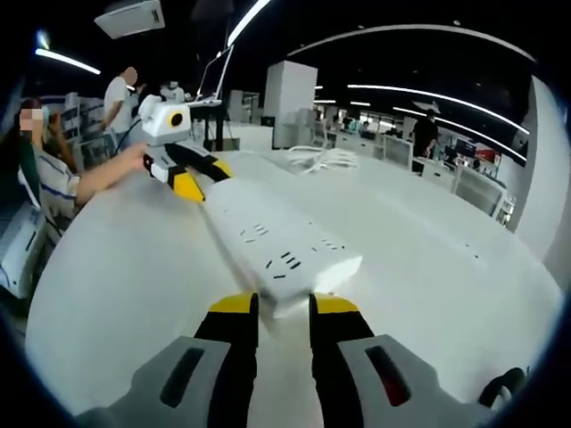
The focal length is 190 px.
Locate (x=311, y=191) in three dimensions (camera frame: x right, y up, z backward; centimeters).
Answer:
(5.3, 4.1, -35.3)

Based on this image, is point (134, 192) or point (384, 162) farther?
point (384, 162)

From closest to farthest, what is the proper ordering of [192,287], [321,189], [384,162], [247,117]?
[192,287]
[321,189]
[384,162]
[247,117]

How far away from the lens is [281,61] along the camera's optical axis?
3.67 metres

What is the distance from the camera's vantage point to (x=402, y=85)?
3.05 m

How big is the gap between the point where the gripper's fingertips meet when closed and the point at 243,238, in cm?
7.2

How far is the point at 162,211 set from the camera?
0.23 metres

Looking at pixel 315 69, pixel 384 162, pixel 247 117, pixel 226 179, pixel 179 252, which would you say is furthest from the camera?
pixel 247 117

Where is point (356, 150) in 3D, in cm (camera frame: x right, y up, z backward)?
(107.5, 93.2, -254.1)

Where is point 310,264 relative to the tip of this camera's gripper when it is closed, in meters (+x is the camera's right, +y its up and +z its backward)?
(0.009, 0.017, -0.010)

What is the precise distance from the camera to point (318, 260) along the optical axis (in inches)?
5.50

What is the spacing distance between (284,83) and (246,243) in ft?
15.88

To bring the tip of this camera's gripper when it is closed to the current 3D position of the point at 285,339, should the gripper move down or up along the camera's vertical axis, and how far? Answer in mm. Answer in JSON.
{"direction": "down", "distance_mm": 32}

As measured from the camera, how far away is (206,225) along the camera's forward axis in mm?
218

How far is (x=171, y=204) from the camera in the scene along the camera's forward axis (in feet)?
0.81

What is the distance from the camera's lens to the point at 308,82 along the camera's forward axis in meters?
3.95

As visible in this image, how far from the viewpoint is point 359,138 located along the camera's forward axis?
265.2 cm

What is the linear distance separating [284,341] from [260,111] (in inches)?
216.30

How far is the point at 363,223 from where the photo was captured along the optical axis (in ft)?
0.88

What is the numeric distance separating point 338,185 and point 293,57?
489.9 cm

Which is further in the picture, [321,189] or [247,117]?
[247,117]

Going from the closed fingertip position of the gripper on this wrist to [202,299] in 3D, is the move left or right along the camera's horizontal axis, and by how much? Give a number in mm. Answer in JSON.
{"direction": "left", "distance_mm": 74}

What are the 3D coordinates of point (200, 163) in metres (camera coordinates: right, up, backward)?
(-0.128, 0.076, -0.263)

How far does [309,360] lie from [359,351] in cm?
6.5

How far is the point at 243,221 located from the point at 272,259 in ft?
0.19

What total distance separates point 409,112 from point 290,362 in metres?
5.39
